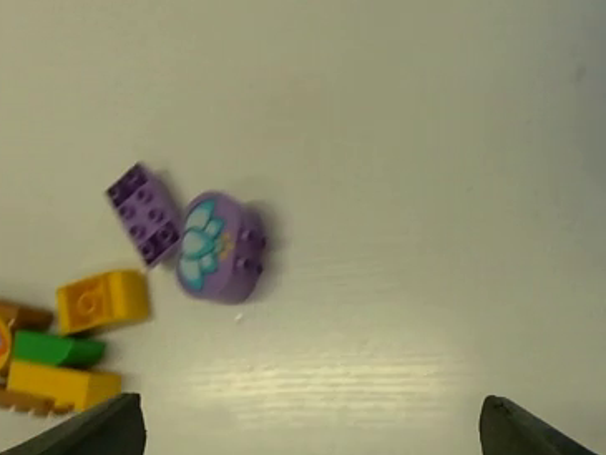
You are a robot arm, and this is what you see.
> After turning the printed photo 360 degrees, which side of the purple brick near (141, 200) is the green brick near (39, 347) on, right or left?
left
> Would pulling the yellow brick near (112, 298) to the left bring it closer to the centre of the photo?
no
> Scanning this image right to left, as in Arabic, would you reach the yellow brick near (112, 298) before or after the centre?
after
> Numbering the items starting from the image's left edge, which gets number 1, the purple brick near (141, 200) or the green brick near (39, 347)?
the green brick
